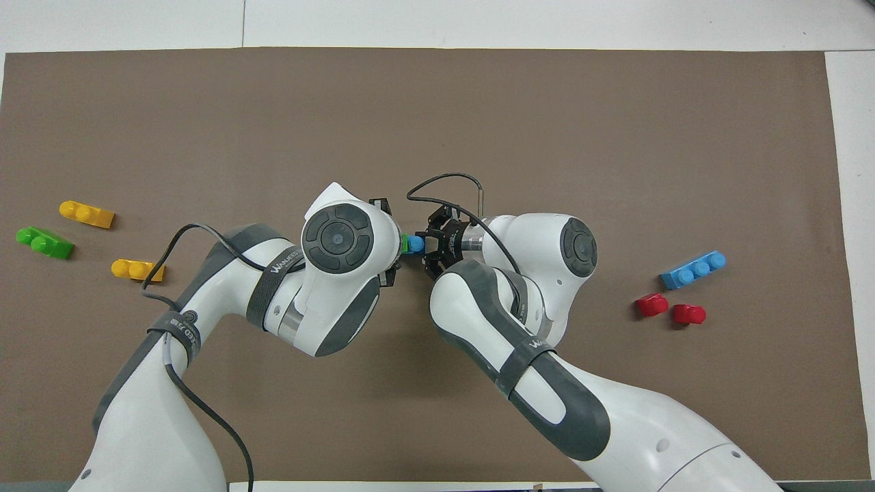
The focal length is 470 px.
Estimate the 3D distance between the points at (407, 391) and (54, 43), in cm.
96.0
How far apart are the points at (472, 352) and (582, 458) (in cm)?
14.3
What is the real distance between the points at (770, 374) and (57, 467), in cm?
126.3
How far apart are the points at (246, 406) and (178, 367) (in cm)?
43.9
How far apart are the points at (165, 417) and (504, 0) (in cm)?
89.5
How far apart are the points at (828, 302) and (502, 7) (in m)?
0.815
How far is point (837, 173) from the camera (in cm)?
87.6
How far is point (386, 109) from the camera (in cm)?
88.9
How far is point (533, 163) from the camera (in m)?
0.879
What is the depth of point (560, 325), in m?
0.565
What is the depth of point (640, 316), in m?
0.840
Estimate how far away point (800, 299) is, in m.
0.847
